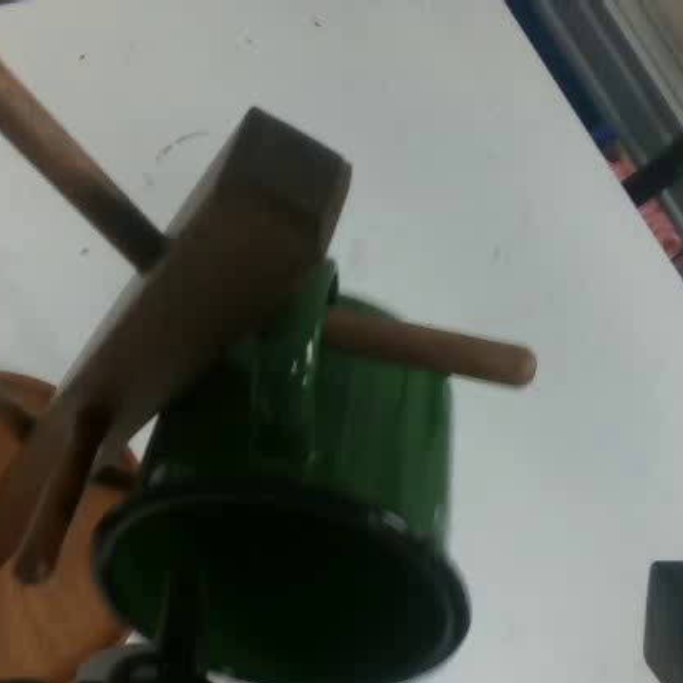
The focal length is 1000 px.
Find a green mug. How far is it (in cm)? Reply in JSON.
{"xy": [292, 488], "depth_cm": 21.4}
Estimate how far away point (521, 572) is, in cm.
56.7
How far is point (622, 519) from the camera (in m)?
0.611
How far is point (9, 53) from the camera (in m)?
0.539
